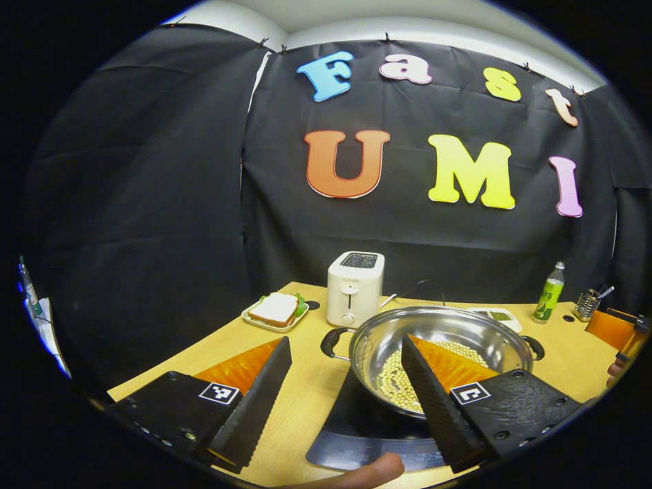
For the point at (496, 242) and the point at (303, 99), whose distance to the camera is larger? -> The point at (303, 99)
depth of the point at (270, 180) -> About 0.806 m
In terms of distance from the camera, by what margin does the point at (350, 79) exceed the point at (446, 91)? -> About 0.112 m
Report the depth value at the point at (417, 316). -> About 0.348 m
